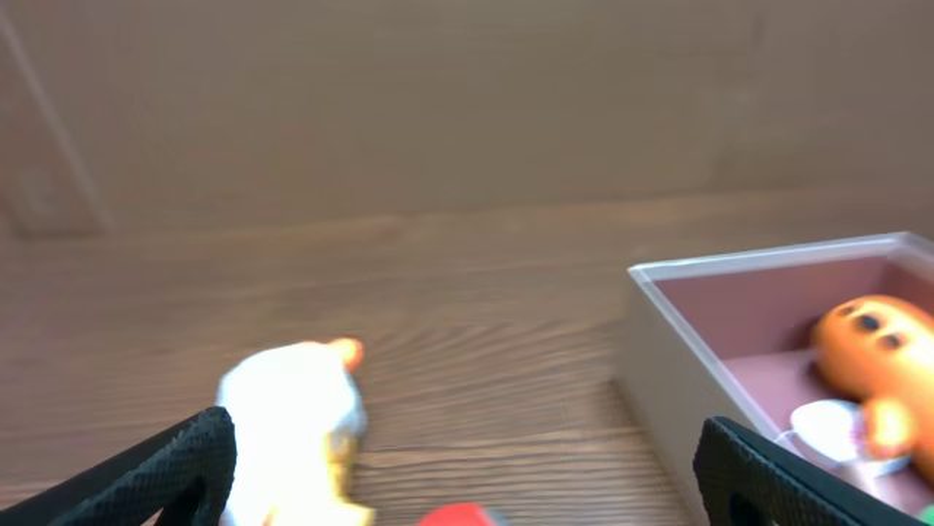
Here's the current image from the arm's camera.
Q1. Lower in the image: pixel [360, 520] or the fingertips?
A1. In the image, pixel [360, 520] appears lower than the fingertips.

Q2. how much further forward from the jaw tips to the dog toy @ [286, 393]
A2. I'd say 12.4 centimeters.

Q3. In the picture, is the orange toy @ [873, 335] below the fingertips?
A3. No.

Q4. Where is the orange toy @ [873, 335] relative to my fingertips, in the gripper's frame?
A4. The gripper should go 24.1 centimeters to the right, 8.9 centimeters down and 16.3 centimeters forward.

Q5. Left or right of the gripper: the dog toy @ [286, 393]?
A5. Left, as far as I can tell.

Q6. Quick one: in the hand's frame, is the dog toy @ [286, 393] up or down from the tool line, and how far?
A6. In the gripper's own frame, the vertical correction needed to align with the dog toy @ [286, 393] is 10.0 centimeters down.

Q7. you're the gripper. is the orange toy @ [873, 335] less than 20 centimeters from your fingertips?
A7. no

